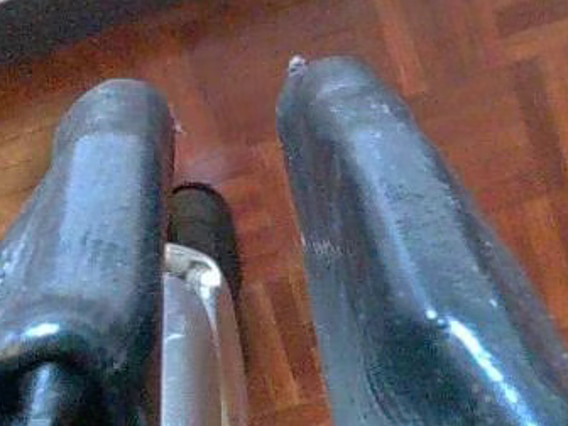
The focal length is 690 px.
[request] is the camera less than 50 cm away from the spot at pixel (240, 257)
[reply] No
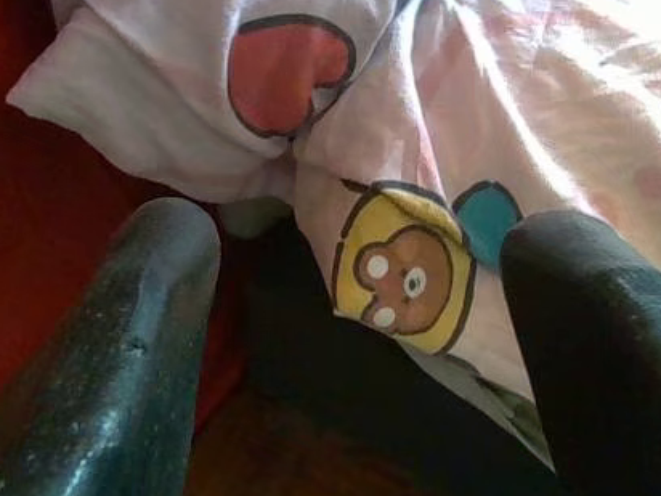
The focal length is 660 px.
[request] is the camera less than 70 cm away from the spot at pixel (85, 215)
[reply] Yes
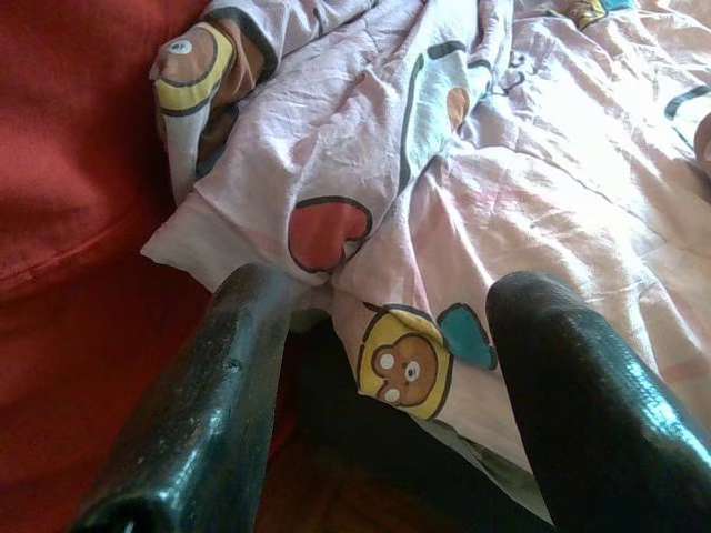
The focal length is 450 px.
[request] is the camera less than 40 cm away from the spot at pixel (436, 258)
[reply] Yes
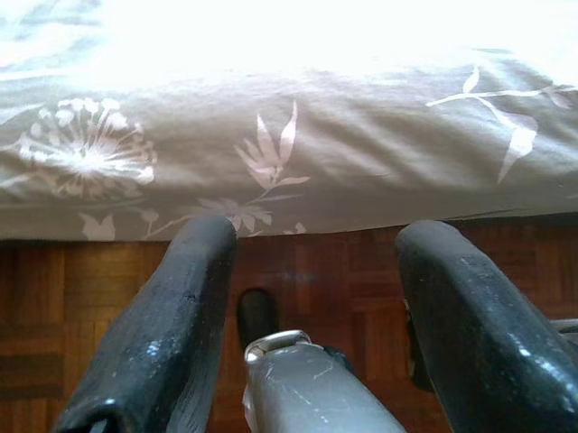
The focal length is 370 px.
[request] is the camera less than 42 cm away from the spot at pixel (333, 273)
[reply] No
